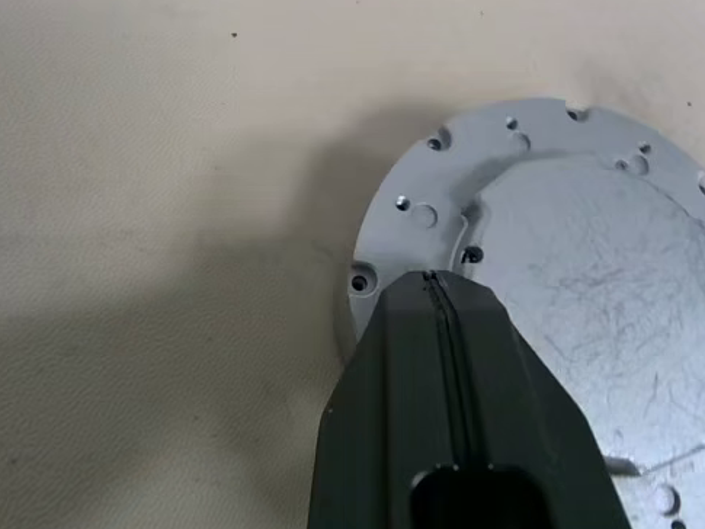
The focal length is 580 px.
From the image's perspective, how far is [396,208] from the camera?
0.11 m

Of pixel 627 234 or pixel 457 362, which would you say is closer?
pixel 457 362

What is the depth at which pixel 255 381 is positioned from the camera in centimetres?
12.0

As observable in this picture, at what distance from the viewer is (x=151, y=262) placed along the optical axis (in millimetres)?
120

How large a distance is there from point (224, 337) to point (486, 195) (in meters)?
0.06

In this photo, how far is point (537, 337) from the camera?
101 millimetres

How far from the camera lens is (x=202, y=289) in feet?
0.40

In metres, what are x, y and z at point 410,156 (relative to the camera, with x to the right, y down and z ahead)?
(0.012, -0.022, 0.117)

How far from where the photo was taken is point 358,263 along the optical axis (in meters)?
0.11

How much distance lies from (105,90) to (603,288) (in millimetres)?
113

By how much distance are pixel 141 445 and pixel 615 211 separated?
10.0 cm

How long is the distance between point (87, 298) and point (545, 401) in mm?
89

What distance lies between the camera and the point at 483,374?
64mm

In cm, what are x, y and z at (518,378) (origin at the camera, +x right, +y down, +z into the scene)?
(1.9, 1.3, 6.4)

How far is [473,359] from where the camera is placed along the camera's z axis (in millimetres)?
66

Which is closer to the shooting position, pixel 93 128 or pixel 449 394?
pixel 449 394

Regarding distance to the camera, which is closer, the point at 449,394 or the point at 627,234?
the point at 449,394
